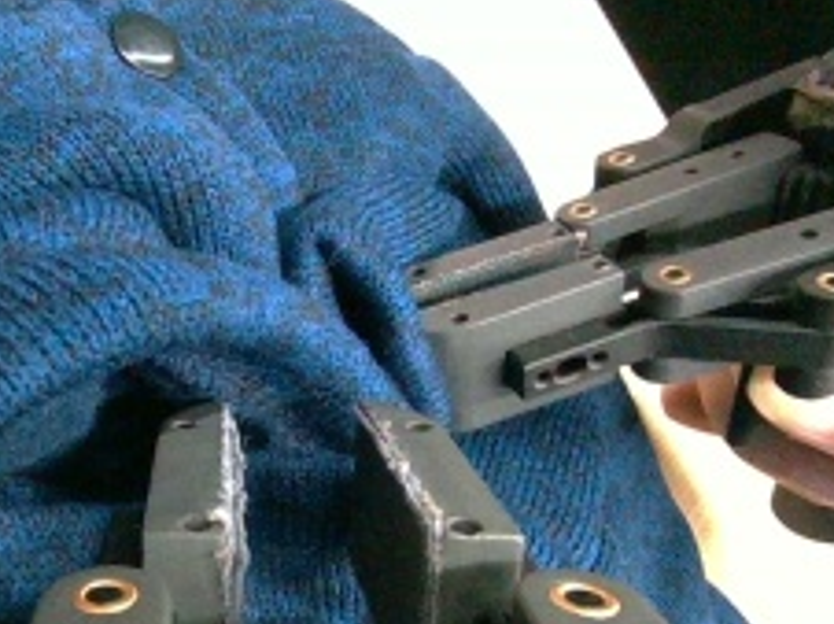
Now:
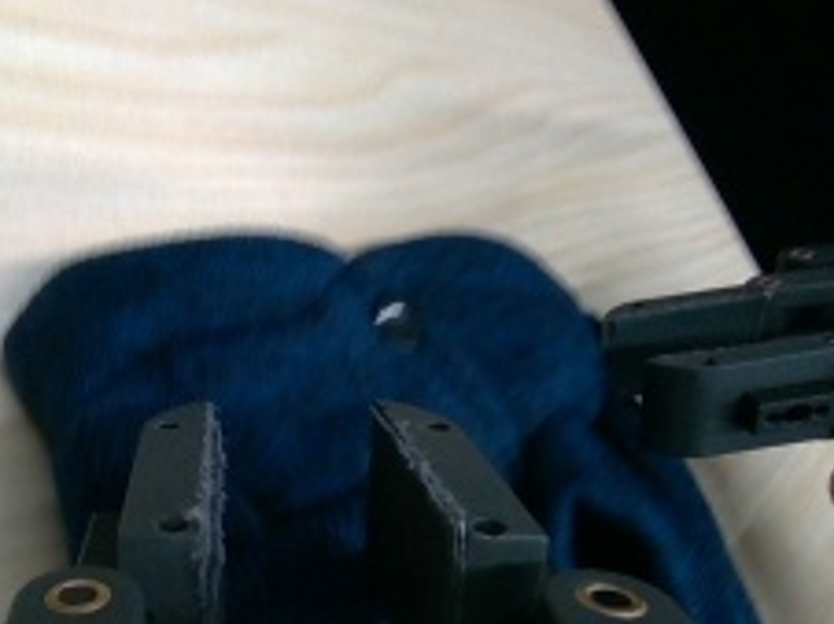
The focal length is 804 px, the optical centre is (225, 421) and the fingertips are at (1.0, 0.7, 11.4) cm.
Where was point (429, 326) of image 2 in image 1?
[191, 56]
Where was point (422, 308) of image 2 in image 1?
[185, 40]
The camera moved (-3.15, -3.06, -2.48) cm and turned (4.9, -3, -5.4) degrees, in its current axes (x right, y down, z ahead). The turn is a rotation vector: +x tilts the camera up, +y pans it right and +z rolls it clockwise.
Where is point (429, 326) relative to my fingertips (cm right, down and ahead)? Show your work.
In image 1: (191, 56)
Lens distortion: small
With the camera's turn undone = (191, 56) rotated by (-4.9, 3, 5.4) degrees = (264, 136)
Disparity in y = 136 - 326 = -190 px
Pixels from centre = 136 - 421 = -285 px
Depth = (focal length × move down - pixels from centre × move ahead) / disparity = (804 × (-3.06) - (-285) × (-2.48)) / (-190) = (-2460.24 - 706.8) / (-190) = -3167.04 / (-190) = 16.7 cm
Right of the camera = (x - centre x) × depth / focal length = (429 - 225) × 16.7 / 804 = 4.2 cm
Down from the camera = (y - centre y) × depth / focal length = (326 - 421) × 16.7 / 804 = -2.0 cm
From the fingertips = (right, down, depth) - fingertips = (4.2, -2.0, 16.7) - (1.0, 0.7, 11.4) = (3.2, -2.7, 5.3) cm
Between the fingers? no
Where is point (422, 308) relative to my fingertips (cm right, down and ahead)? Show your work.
In image 1: (185, 40)
Lens distortion: small
With the camera's turn undone = (185, 40) rotated by (-4.9, 3, 5.4) degrees = (259, 121)
Disparity in y = 121 - 308 = -187 px
Pixels from centre = 121 - 421 = -300 px
Depth = (focal length × move down - pixels from centre × move ahead) / disparity = (804 × (-3.06) - (-300) × (-2.48)) / (-187) = (-2460.24 - 744) / (-187) = -3204.24 / (-187) = 17.1 cm
Right of the camera = (x - centre x) × depth / focal length = (422 - 225) × 17.1 / 804 = 4.2 cm
Down from the camera = (y - centre y) × depth / focal length = (308 - 421) × 17.1 / 804 = -2.4 cm
From the fingertips = (right, down, depth) - fingertips = (4.2, -2.4, 17.1) - (1.0, 0.7, 11.4) = (3.2, -3.1, 5.7) cm
Between the fingers? no
